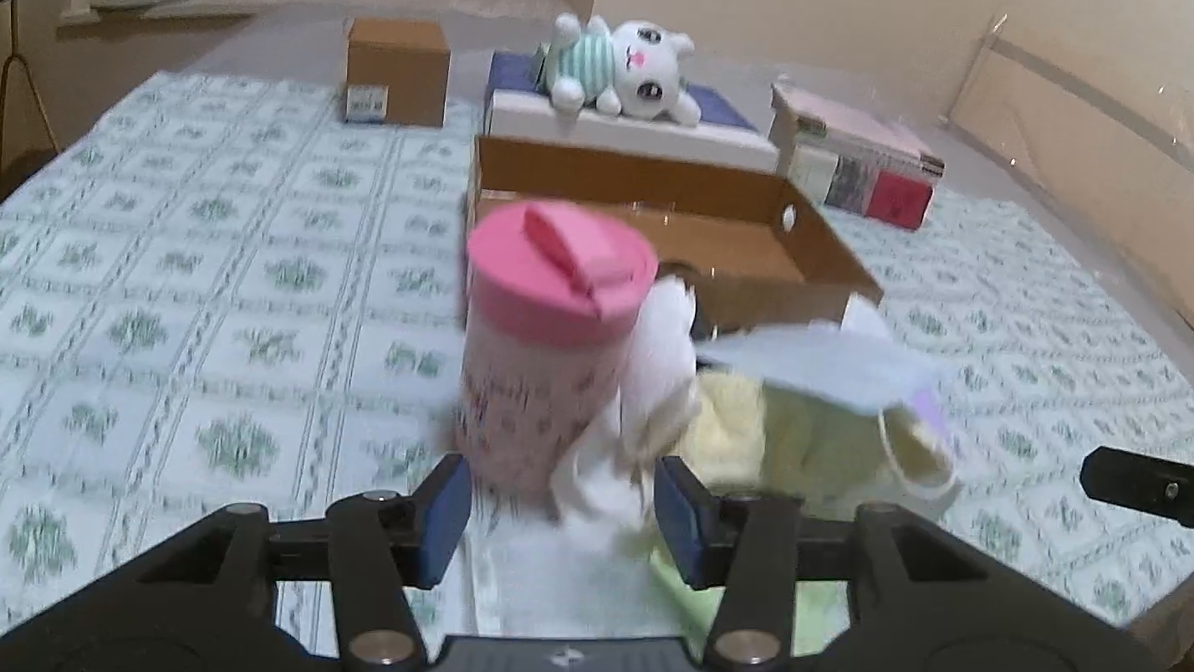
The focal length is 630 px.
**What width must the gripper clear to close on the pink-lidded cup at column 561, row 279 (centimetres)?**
7.9 centimetres

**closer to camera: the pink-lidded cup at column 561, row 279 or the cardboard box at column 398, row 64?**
the pink-lidded cup

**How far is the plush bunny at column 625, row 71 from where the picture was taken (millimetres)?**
679 millimetres

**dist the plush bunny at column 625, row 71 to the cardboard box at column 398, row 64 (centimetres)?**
26.6 centimetres

